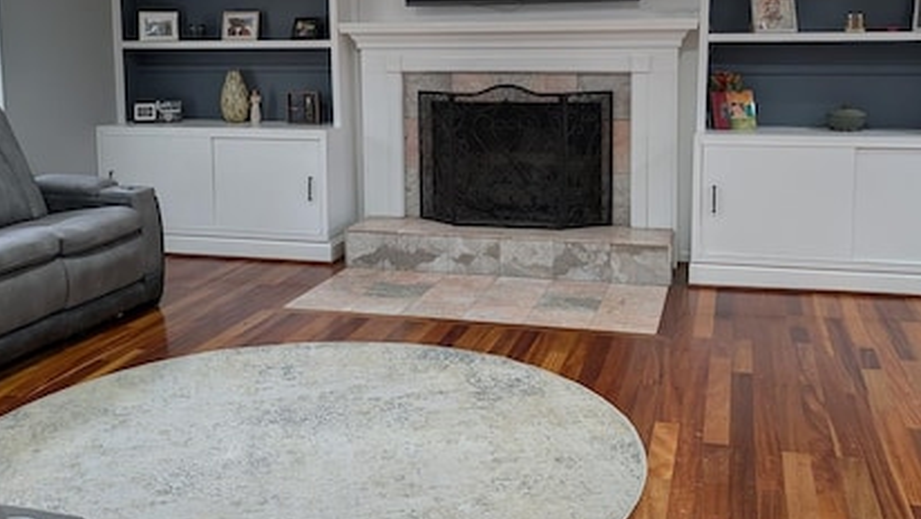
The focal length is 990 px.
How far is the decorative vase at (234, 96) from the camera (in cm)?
632.4
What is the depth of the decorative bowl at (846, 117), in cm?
521.5
